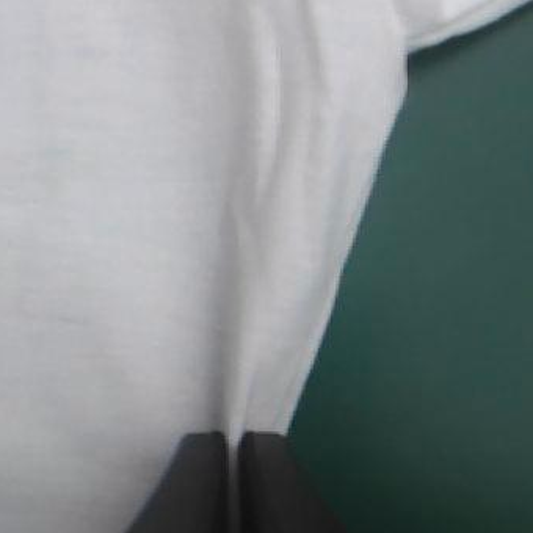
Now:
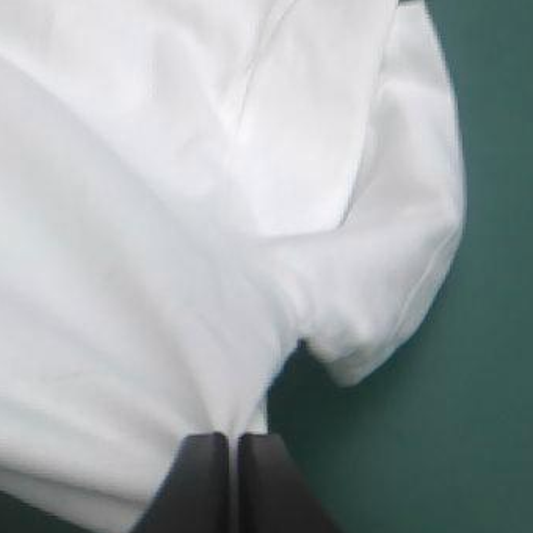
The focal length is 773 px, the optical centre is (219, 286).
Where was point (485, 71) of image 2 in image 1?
out of view
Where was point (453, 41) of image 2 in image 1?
out of view
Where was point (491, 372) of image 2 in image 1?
out of view
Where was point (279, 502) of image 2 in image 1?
on the gripper
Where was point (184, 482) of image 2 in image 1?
on the gripper
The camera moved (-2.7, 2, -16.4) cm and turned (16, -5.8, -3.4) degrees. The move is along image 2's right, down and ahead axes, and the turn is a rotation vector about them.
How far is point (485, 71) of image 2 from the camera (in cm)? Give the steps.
Match in image 1: out of view, so can't triangulate
Depth ~ 31.8 cm
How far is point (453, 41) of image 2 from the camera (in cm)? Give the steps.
Match in image 1: out of view, so can't triangulate
Depth ~ 32.5 cm
